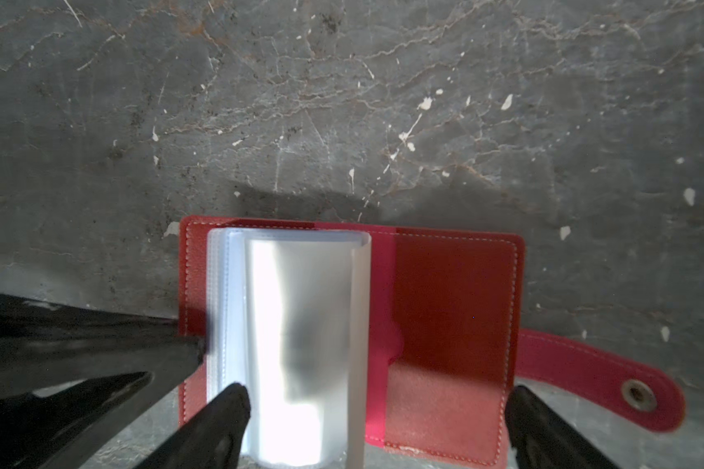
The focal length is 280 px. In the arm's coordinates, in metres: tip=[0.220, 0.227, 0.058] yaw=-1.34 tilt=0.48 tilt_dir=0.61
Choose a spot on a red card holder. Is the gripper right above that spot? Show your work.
Red card holder: pixel (446, 277)
Spot straight below the gripper: (388, 357)
Error right in the image ≈ 0.024 m
Error up in the image ≈ 0.034 m
Image right, in the arm's axes = (cos(yaw), sin(yaw)) = (cos(-1.34), sin(-1.34)) = (0.229, -0.973)
Image up, in the arm's axes = (-sin(yaw), cos(yaw)) = (0.973, 0.229)
Move = error right · image right + error up · image up = 0.024 · (0.229, -0.973) + 0.034 · (0.973, 0.229) = (0.039, -0.016) m
Target = tip + move = (0.220, 0.227) + (0.039, -0.016) = (0.259, 0.211) m
Length of the move = √(0.039² + (-0.016)²) = 0.042 m
Lined up (within 0.02 m)? 0.042 ≥ 0.02, so no
